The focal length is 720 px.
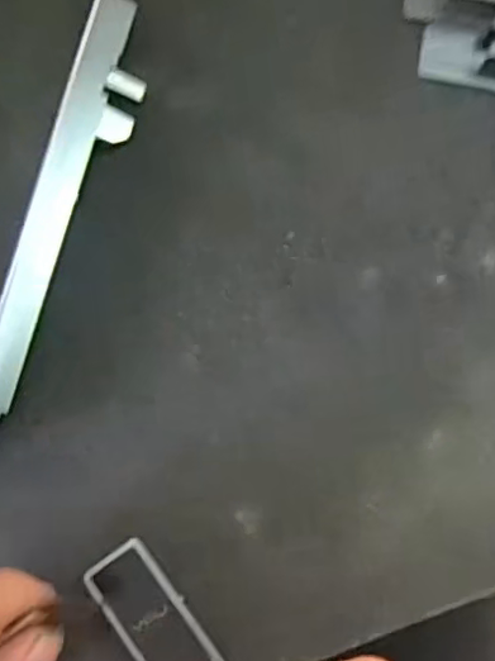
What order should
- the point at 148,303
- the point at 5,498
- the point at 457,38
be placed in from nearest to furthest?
the point at 5,498, the point at 148,303, the point at 457,38

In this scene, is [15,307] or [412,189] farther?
[412,189]

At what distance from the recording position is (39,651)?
8.58 inches

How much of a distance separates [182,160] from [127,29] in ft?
0.179

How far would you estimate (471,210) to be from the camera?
1.041 feet

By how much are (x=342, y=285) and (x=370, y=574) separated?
0.388 feet

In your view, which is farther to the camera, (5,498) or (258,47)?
(258,47)

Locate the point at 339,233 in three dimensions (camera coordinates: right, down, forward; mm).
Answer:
(38, -39, 311)

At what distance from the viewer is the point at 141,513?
27.8 cm

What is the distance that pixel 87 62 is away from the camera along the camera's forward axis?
292mm

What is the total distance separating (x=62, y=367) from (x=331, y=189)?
135 mm

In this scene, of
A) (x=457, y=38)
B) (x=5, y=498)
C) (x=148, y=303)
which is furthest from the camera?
(x=457, y=38)

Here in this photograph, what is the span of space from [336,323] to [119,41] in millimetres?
143

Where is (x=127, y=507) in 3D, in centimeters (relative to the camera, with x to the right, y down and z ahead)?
(-4.8, 7.0, 27.7)

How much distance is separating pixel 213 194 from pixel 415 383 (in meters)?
0.114

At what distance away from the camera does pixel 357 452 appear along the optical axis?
0.292 meters

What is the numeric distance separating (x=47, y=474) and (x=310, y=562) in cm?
11.1

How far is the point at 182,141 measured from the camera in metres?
0.311

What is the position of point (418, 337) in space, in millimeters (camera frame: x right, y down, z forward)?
(69, 4, 302)

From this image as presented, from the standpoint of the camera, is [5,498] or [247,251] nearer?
[5,498]

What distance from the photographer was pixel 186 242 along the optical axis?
30.4 centimetres

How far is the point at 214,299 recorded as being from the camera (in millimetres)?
301

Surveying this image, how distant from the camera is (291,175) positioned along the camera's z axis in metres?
0.315
